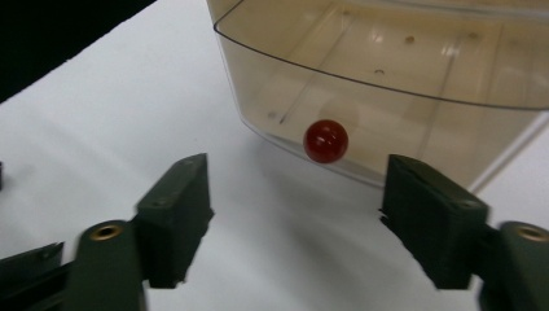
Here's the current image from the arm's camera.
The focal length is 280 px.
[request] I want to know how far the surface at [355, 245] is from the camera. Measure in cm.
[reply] 14.0 cm or so.
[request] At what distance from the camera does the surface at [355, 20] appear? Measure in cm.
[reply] The surface at [355, 20] sits about 24.1 cm away.
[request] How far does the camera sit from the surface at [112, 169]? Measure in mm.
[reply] Roughly 185 mm.
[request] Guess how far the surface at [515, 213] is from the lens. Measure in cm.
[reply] Looks like 14.0 cm.
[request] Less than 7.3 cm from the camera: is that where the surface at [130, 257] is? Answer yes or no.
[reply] yes
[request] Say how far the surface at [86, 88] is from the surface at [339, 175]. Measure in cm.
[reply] I'd say 22.3 cm.
